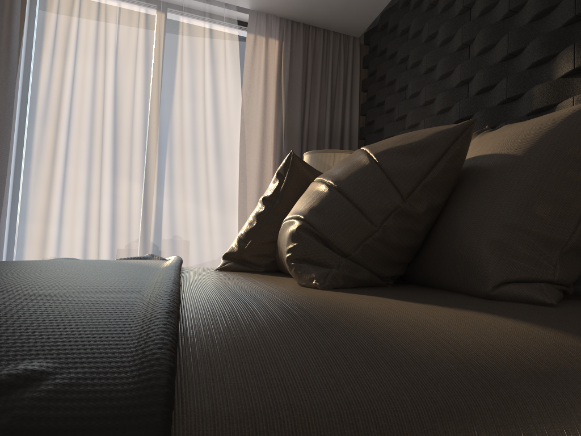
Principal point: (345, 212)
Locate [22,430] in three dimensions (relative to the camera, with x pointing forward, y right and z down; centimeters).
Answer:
(38, -24, 16)

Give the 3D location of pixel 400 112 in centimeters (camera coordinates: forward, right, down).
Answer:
(331, 37, -67)

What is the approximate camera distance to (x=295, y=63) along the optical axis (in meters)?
4.00

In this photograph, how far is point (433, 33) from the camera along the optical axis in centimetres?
295

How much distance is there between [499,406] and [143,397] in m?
0.35

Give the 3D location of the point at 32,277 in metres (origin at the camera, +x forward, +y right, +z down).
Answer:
(0.84, -0.53, 0.11)

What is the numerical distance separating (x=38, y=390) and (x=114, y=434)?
3.0 inches

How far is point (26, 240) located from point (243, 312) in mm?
3064

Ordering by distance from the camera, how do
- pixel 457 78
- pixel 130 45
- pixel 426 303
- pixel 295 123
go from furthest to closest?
pixel 295 123, pixel 130 45, pixel 457 78, pixel 426 303

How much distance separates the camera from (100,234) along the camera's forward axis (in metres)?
3.37

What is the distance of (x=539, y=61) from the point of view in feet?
6.59

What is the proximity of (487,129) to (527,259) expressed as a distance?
25.8 inches

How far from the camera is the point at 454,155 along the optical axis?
3.73 feet

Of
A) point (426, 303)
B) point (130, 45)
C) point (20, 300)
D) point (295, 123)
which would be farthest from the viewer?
point (295, 123)

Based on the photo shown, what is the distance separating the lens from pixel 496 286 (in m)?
0.98

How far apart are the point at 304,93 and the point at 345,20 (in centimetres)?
66

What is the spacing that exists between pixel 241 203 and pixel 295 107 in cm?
88

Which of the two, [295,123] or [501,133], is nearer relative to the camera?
[501,133]

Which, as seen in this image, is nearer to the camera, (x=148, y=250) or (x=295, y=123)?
(x=148, y=250)

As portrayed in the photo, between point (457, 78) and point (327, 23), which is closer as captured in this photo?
point (457, 78)

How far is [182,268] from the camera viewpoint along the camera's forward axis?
1.67m

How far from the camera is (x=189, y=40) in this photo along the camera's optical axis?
368 centimetres

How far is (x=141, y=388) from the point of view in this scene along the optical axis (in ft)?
1.41
